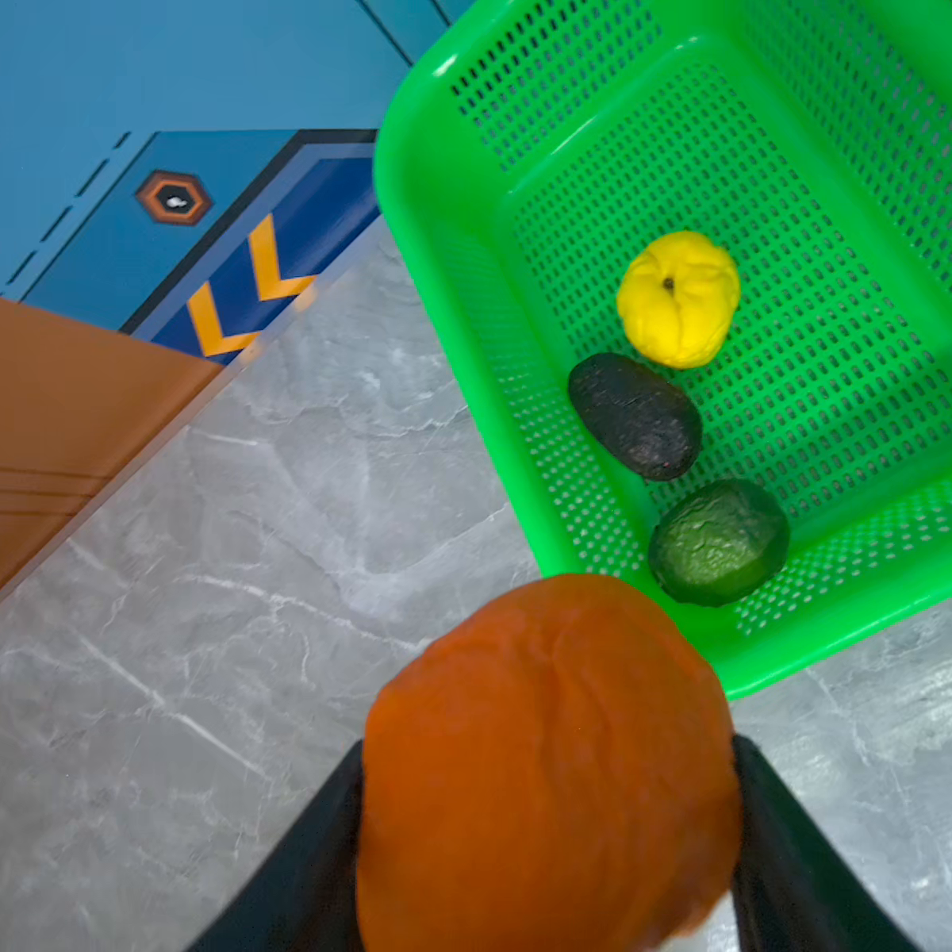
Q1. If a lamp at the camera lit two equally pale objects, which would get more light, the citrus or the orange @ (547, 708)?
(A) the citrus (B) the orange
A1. (B)

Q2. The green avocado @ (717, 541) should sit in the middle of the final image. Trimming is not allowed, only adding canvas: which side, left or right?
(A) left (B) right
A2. (B)

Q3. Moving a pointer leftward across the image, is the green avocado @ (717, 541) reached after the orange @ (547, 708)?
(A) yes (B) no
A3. (B)

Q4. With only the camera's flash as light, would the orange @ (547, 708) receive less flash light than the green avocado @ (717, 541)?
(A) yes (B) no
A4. (B)

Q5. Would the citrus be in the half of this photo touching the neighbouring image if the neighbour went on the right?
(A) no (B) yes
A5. (B)

